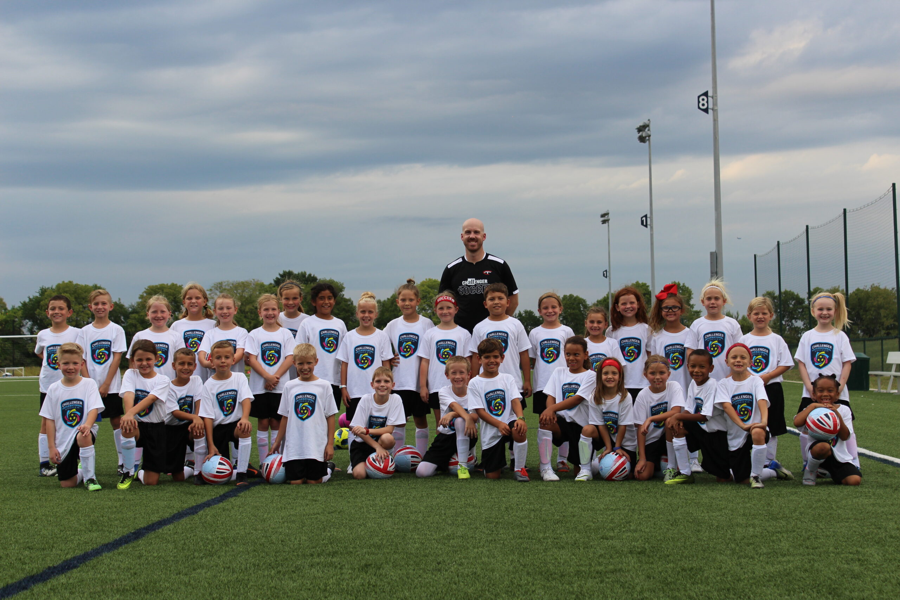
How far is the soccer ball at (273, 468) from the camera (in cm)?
589.1
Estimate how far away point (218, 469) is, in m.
5.79
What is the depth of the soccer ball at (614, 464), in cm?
572.7
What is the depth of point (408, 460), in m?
6.40
